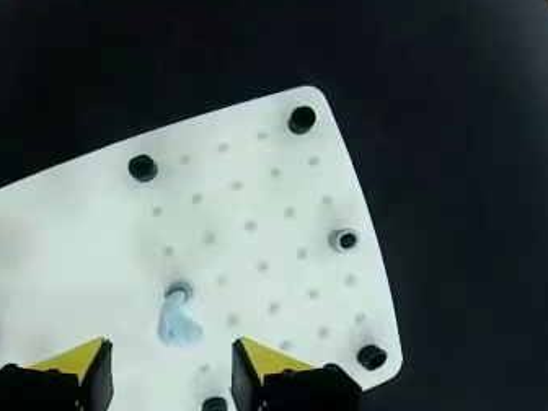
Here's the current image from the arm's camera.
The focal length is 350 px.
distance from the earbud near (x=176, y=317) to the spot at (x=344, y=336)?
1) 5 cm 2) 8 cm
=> 2
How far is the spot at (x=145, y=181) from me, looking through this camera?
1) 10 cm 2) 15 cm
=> 2
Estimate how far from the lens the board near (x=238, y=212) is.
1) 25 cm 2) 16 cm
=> 2
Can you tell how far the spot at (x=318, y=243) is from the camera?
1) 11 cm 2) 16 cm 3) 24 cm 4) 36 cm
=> 2
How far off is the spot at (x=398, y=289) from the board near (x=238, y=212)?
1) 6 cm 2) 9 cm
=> 2
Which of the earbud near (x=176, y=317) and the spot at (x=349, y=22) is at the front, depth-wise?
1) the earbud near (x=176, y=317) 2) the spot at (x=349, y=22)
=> 1
